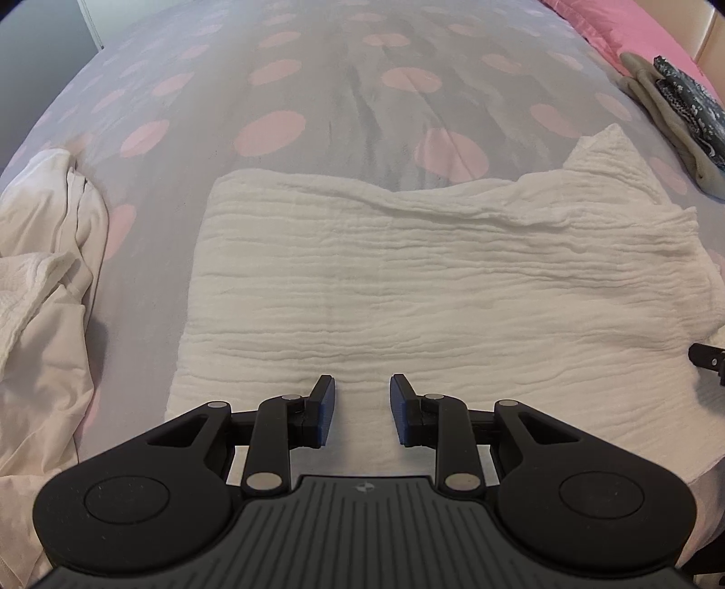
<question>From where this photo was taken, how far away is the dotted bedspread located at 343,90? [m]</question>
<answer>0.327 m.</answer>
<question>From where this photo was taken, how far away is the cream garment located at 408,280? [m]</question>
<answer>0.191 m.</answer>
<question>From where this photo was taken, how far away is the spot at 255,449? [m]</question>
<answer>0.070 m.</answer>
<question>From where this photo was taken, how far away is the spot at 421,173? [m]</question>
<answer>0.264 m.</answer>
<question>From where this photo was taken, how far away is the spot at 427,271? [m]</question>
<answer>0.195 m.</answer>
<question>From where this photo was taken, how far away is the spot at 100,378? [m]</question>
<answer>0.195 m.</answer>
